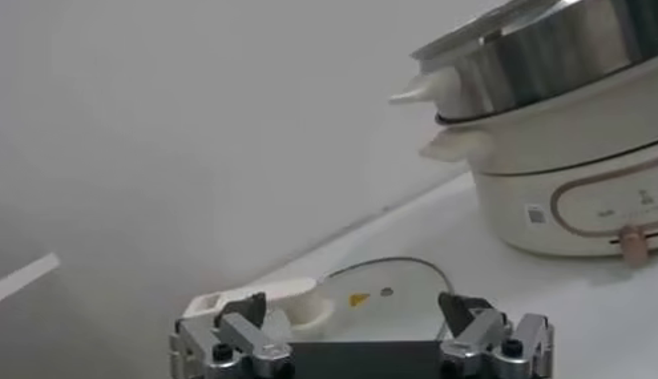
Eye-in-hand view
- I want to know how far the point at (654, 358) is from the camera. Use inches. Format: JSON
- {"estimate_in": 9.7}
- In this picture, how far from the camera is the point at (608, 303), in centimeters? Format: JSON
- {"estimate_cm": 29.9}
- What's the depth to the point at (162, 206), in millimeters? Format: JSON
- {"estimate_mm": 750}
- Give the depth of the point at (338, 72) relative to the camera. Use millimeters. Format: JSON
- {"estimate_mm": 725}
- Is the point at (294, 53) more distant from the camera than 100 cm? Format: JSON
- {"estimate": false}
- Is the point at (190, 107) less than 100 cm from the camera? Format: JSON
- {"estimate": true}
